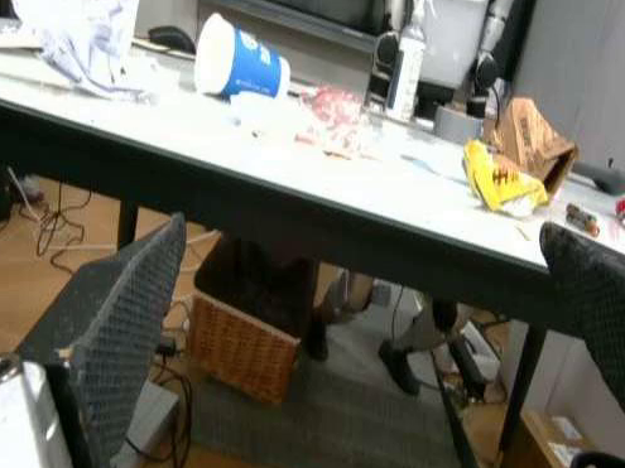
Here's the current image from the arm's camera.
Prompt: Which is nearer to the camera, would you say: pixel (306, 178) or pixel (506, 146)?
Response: pixel (306, 178)

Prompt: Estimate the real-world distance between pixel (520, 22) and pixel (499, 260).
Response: 2425 mm

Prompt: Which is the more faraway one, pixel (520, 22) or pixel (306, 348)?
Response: pixel (520, 22)

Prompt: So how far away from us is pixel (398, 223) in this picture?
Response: 328 mm

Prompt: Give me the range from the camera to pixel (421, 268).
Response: 341 mm

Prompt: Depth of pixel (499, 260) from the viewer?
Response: 328 mm

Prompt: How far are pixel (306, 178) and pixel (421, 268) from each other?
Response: 113 mm

